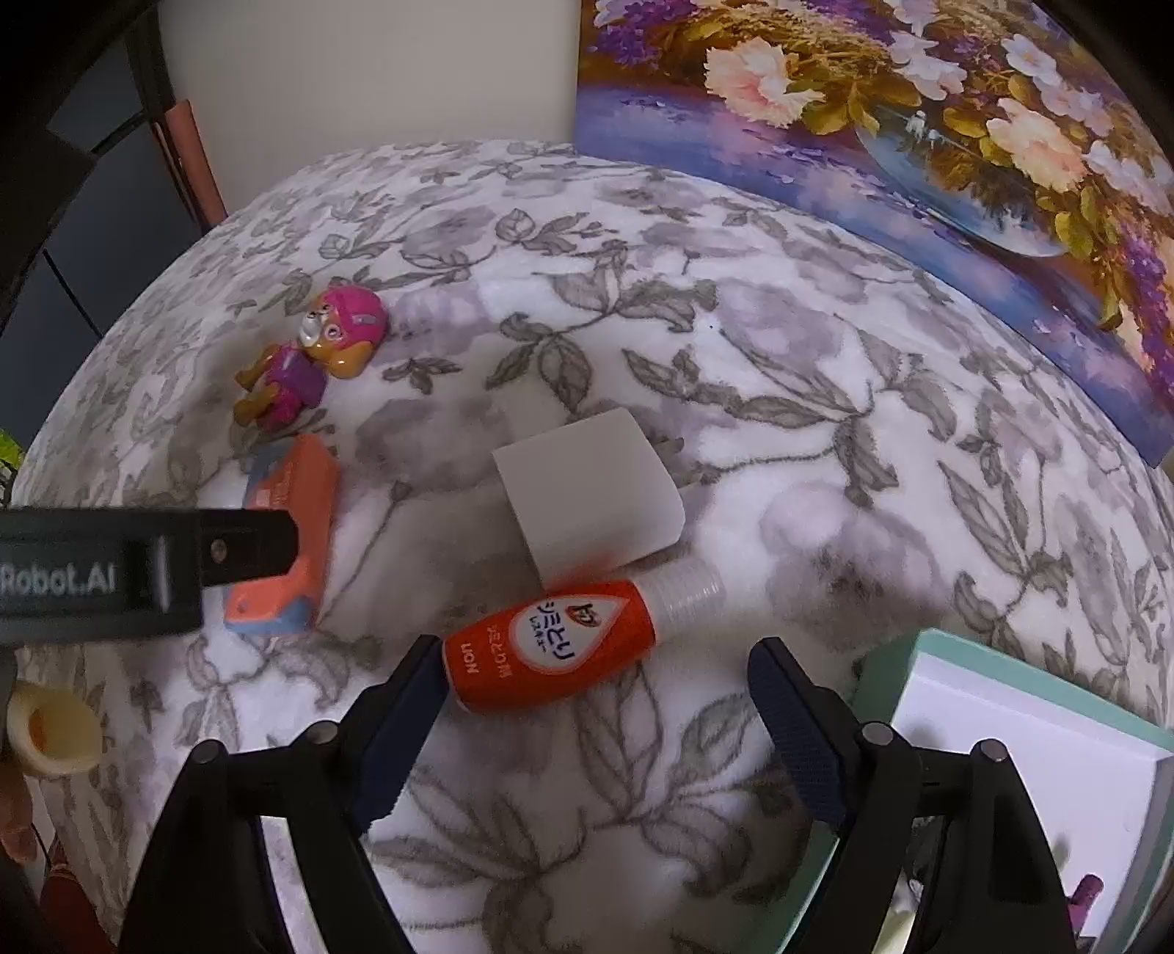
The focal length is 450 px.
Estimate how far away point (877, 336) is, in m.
0.178
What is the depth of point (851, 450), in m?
0.148
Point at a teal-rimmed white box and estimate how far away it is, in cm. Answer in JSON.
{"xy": [960, 700], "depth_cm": 10.2}
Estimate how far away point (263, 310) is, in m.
0.215
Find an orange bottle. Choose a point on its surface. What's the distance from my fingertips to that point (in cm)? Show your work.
Where the fingertips would meet: at (598, 641), depth ≈ 12.9 cm
Orange bottle: at (532, 654), depth ≈ 10.3 cm
Ahead = object depth - fingertip depth = 10.3 - 12.9 = -2.6 cm
Right of the fingertips ≈ -1.6 cm
Down from the fingertips ≈ -0.4 cm
Straight-line distance = sqrt(ahead^2 + right^2 + down^2) = sqrt((-2.6)^2 + (-1.6)^2 + (-0.4)^2) = 3.1 cm
